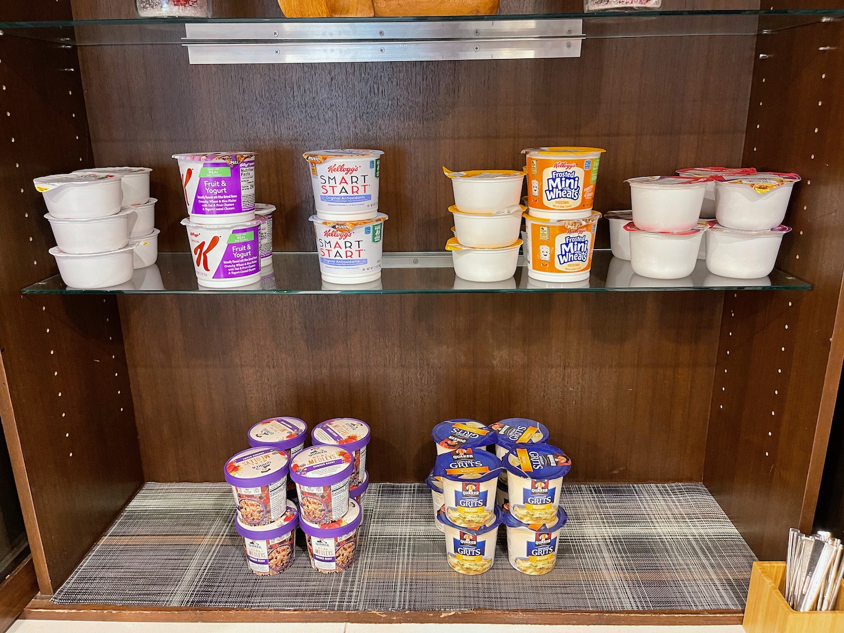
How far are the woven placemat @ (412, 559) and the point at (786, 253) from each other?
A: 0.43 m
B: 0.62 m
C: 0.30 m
B: 0.62 m
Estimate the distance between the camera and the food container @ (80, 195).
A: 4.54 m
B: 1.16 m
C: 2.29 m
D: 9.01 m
B: 1.16 m
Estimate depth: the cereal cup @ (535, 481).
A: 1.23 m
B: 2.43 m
A: 1.23 m
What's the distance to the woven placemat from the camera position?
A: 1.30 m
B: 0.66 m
A: 1.30 m
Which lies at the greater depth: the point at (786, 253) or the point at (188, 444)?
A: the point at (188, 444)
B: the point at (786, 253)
A: the point at (188, 444)
